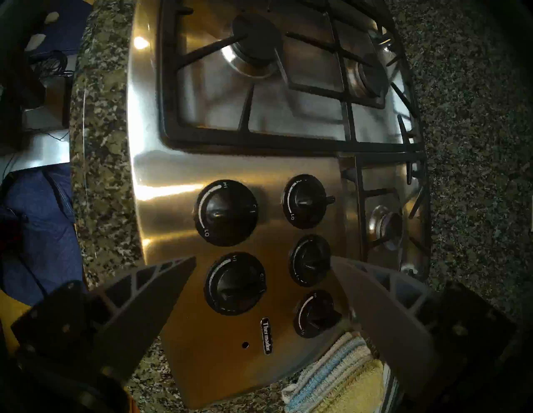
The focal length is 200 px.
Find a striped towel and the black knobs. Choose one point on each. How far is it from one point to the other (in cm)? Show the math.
Striped towel: pixel (331, 375), depth ~ 23.1 cm
Black knobs: pixel (226, 211), depth ~ 19.6 cm
Difference in the image plane ~ 25.1 cm
Depth difference = 23.1 - 19.6 = 3.5 cm
Straight-line distance = sqrt(difference in the image plane**2 + depth difference**2) = sqrt(25.1**2 + 3.5**2) = 25.3 cm
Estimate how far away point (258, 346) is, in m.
0.225
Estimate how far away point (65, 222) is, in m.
0.737
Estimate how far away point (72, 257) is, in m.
0.739
